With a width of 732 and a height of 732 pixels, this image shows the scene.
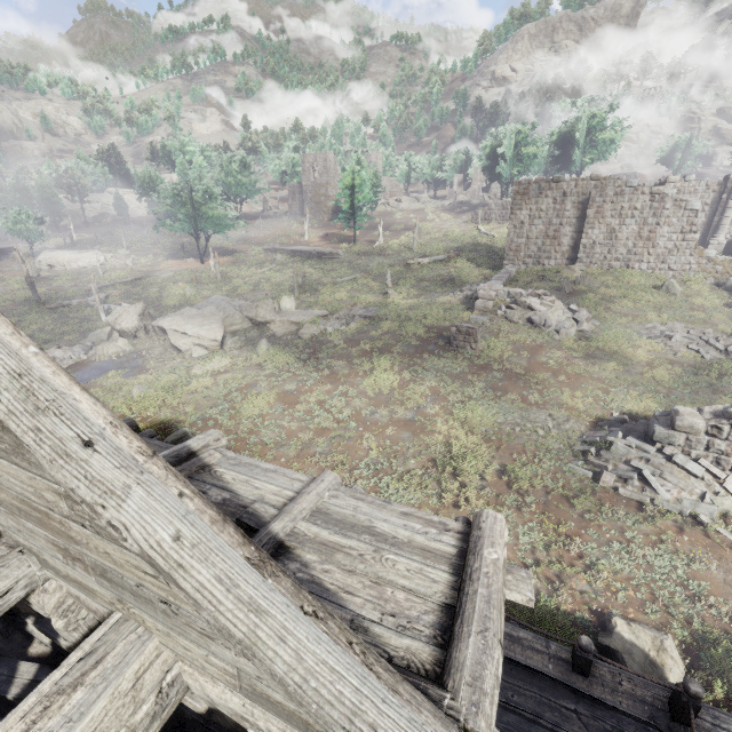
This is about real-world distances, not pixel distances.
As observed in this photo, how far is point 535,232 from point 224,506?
29630 millimetres

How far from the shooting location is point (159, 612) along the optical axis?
2.65 m

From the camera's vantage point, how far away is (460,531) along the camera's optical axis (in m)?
4.32

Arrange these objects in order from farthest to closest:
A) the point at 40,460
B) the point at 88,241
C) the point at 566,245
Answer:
the point at 88,241
the point at 566,245
the point at 40,460

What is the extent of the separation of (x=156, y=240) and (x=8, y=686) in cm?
7507

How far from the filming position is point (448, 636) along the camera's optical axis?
302 cm

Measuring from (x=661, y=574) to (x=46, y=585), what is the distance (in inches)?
430

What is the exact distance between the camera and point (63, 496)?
8.47ft

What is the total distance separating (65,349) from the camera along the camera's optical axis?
22.4 meters

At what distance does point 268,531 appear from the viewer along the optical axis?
393 cm

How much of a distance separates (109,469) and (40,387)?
660 mm

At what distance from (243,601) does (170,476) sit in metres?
0.83

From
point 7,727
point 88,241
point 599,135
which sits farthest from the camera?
point 88,241

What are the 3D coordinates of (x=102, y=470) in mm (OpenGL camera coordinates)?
(-1459, -579, -2025)

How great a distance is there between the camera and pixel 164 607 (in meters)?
2.58

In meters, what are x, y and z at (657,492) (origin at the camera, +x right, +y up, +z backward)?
(7.85, -3.41, -9.88)

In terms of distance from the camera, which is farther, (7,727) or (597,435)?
(597,435)

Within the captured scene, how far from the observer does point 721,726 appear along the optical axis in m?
4.61

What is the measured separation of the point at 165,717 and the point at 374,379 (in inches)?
476

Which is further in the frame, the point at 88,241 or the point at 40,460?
the point at 88,241

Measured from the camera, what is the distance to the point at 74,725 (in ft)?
7.84

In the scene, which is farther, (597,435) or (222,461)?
(597,435)

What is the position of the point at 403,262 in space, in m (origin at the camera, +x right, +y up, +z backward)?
(3.47, 9.66, -34.16)
